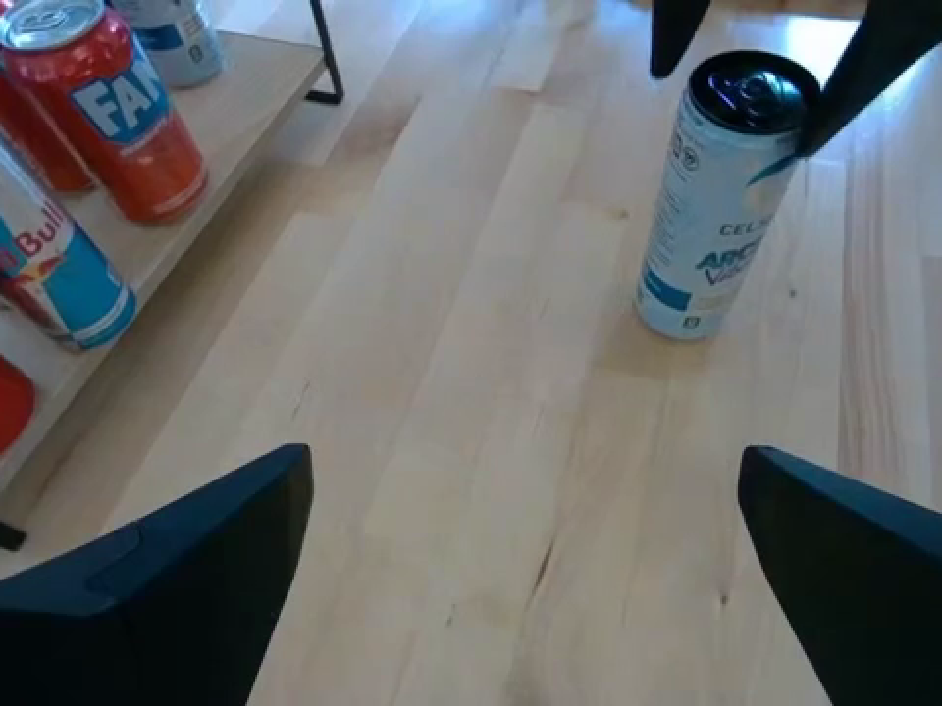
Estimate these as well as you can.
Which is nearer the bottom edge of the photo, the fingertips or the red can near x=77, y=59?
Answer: the fingertips
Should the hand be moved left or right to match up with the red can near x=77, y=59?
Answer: left
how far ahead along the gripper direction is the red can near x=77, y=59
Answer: 24.9 cm
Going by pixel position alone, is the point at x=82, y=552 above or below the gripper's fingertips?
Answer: below
